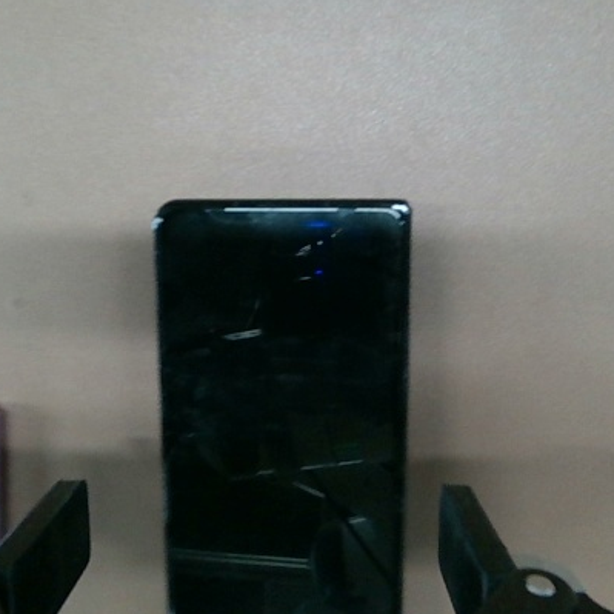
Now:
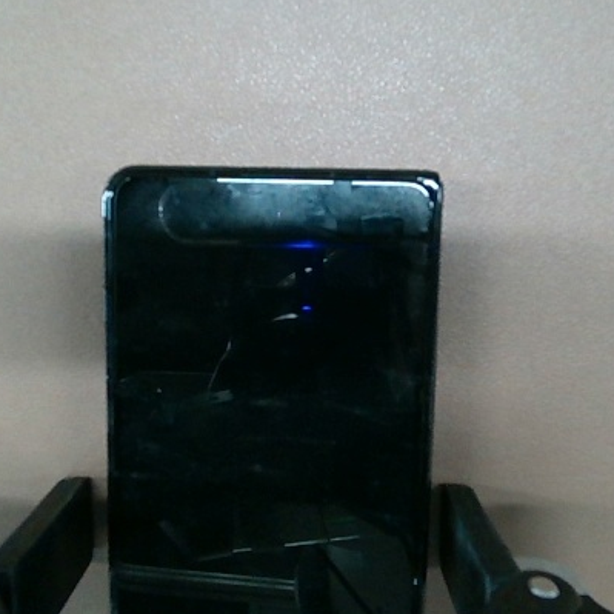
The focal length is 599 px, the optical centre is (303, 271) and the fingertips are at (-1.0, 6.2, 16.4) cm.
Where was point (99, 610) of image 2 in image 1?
[154, 564]
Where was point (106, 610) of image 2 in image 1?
[161, 563]
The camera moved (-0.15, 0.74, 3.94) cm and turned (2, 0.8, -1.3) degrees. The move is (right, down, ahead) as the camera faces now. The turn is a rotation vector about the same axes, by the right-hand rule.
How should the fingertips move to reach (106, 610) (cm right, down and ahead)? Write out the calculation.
Same point in image 1: (161, 563)
Lens distortion: small
With the camera's turn undone = (161, 563) rotated by (-2, -0.8, 1.3) degrees = (143, 587)
Disparity in x = 143 − 106 = 37 px
Pixels from centre = 143 − 303 = -160 px
Depth = (focal length × move right − pixels from centre × move ahead) ÷ disparity = (599 × (-0.15) − (-160) × 3.94) ÷ 37 = (-89.85 − (-630.4)) ÷ 37 = 540.55 ÷ 37 = 14.6 cm
Right of the camera ≈ -4.9 cm
Down from the camera ≈ 8.4 cm
From the fingertips = (right, down, depth) − fingertips = (-4.9, 8.4, 14.6) − (-1.0, 6.2, 16.4) = (-3.9, 2.2, -1.8) cm
Between the fingers? no
